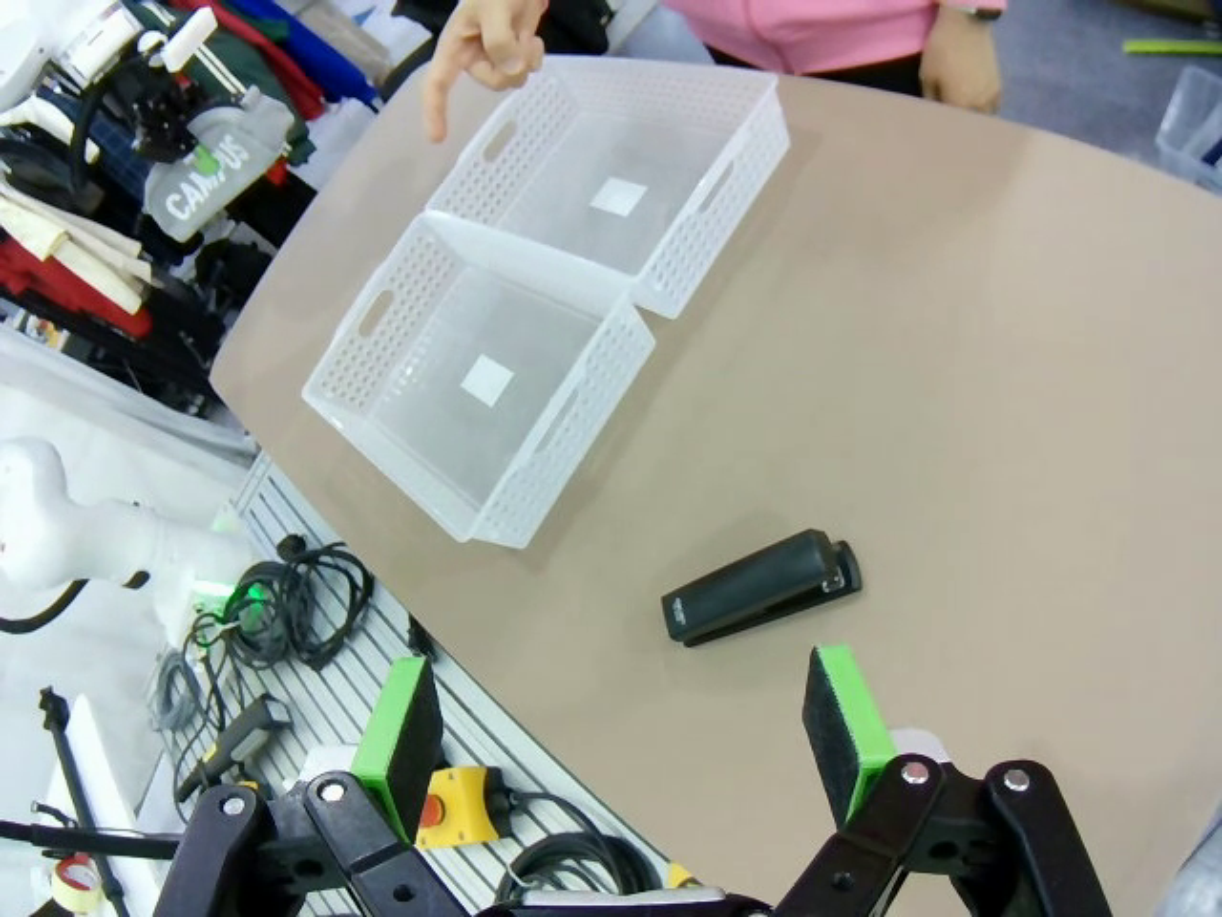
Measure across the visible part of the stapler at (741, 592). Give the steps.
True size ≈ 12.1 cm
Edges: (665, 619), (853, 553)
Size in the image = √((853 - 665)² + (619 - 553)²) = 199 px
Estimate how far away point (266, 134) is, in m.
0.581
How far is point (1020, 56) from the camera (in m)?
1.418
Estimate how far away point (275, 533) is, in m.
0.923
